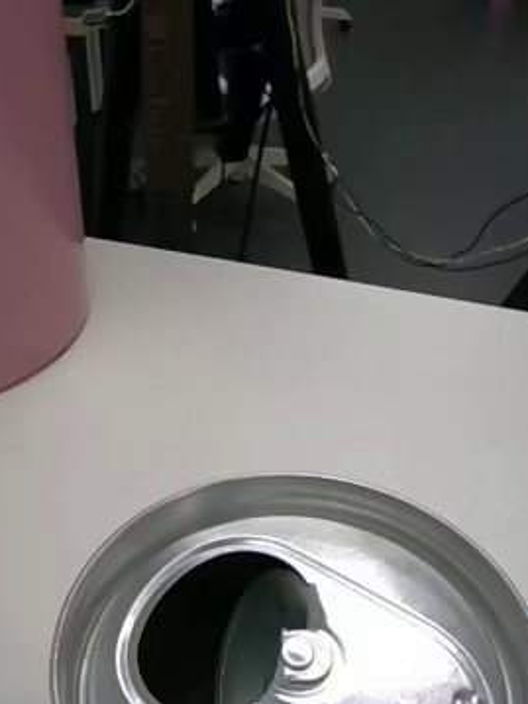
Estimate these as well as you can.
**Question:** How much deeper does pixel 430,93 sit in the image than pixel 53,202? A rough figure will do.
**Answer:** 345 centimetres.

**Question:** How far back from the lens is pixel 265,95? A rough figure will do.
**Answer:** 86 centimetres.

**Question:** How far away from the viewer does pixel 271,318 sit? A rough figure will do.
**Answer:** 34 centimetres.

**Question:** Please tell me the depth of pixel 38,565 as seen from the camera. A rough figure will do.
**Answer:** 22 centimetres.

**Question:** How far apart are pixel 430,93 and pixel 265,95 in real space, point to point? A rough figure will do.
**Answer:** 311 centimetres.

**Question:** what depth is pixel 264,493 at
A rough figure will do.
**Answer:** 10 centimetres.

**Question:** Pixel 366,22 is less than 1000 centimetres from camera, true? Return a boolean.
**Answer:** True

